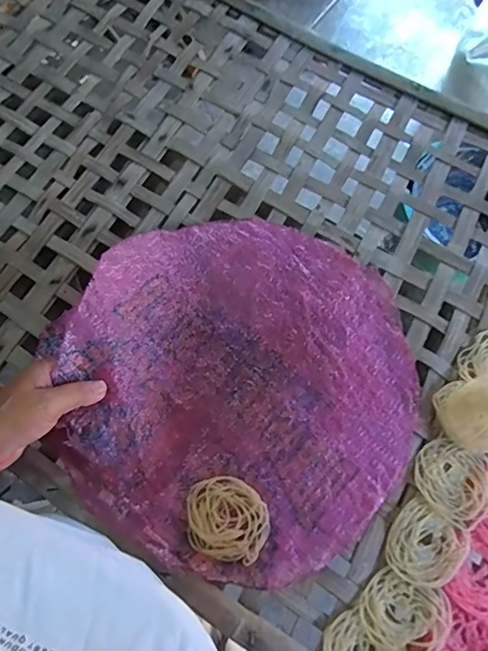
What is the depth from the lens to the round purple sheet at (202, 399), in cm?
42.6
